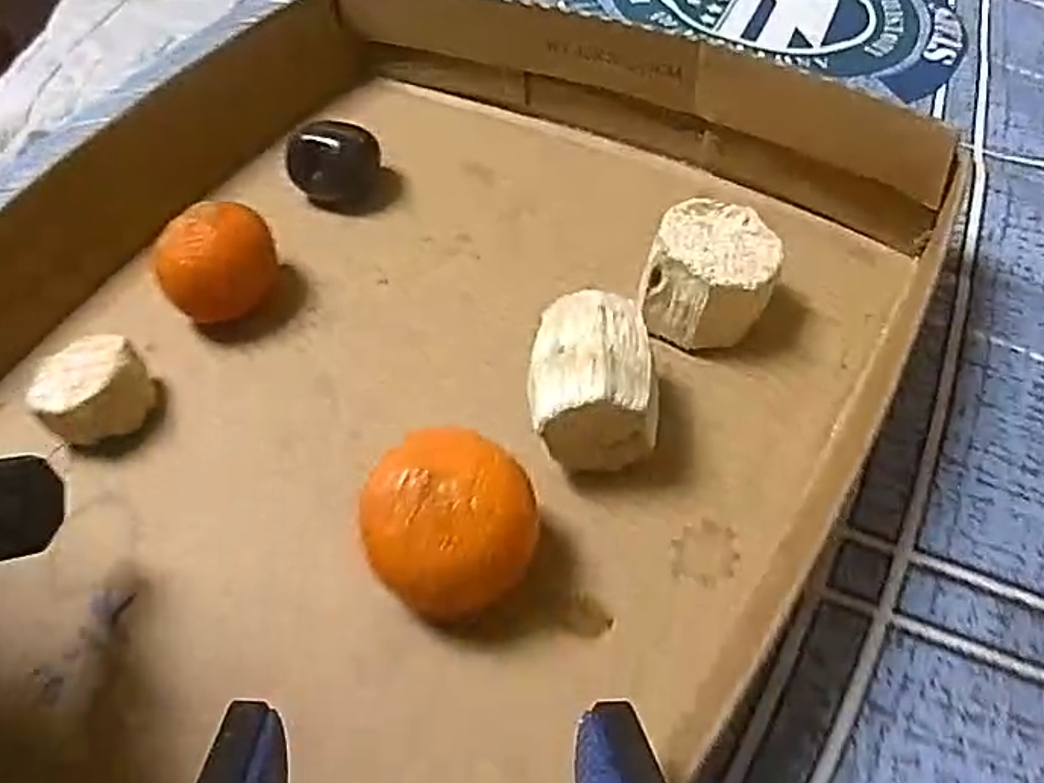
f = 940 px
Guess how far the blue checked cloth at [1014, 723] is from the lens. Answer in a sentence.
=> The camera sees the blue checked cloth at [1014, 723] at a depth of 14.3 cm.
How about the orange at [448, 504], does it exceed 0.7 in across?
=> yes
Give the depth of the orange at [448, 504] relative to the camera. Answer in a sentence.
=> The orange at [448, 504] appears at a camera distance of 15.5 cm.
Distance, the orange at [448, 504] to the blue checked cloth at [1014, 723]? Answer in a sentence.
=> The segment joining the orange at [448, 504] and the blue checked cloth at [1014, 723] has a length of 11.3 cm.
